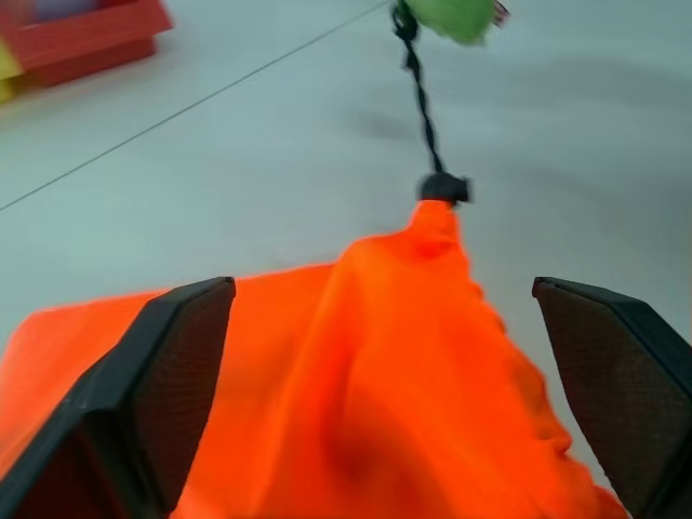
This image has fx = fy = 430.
Query: What's the camera depth reading for the spot at (161, 498) in m? Leave out the unit.
Result: 0.067
Query: Is the separation between the spot at (624, 317) and the camera under 0.1 metres?
Result: yes
Query: Tell me the distance between the spot at (635, 385) and the spot at (624, 317). Measure in m. Leave out the unit.
Result: 0.012
Query: For this image, determine the depth of the spot at (635, 385). Measure in m. Leave out the unit.
Result: 0.069
Query: How far away from the viewer does the spot at (609, 382) sit in m? Leave out the unit.
Result: 0.076
Query: depth of the spot at (603, 454)
Measure in m. Leave out the unit.
Result: 0.077
Query: So how far is the spot at (161, 498) from the spot at (603, 454) in m? Leave out the unit.
Result: 0.077
